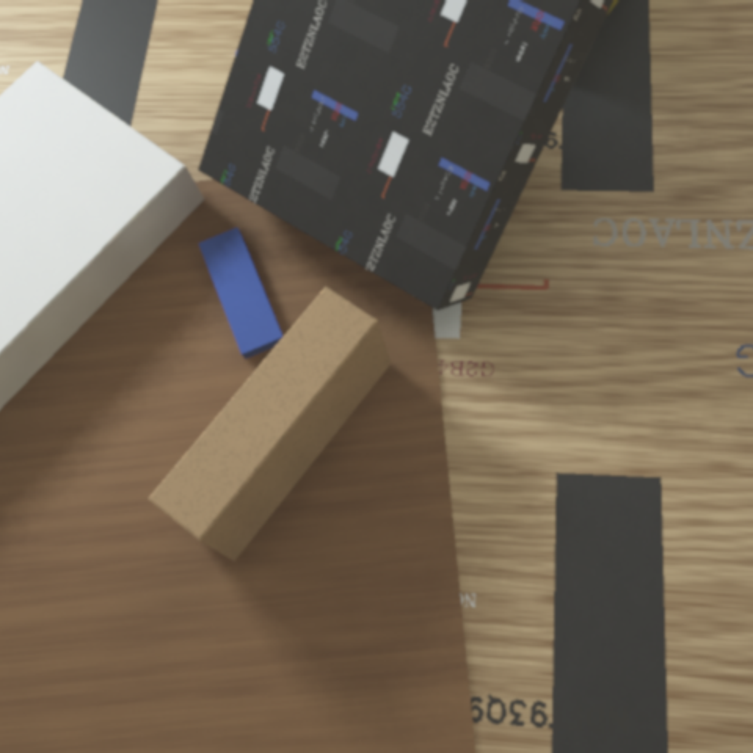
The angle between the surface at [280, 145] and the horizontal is 38°.
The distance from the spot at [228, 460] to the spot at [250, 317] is 3.5 inches.
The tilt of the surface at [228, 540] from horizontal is 90°.
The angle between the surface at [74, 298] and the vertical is 0°.
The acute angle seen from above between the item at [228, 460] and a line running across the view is 52°.
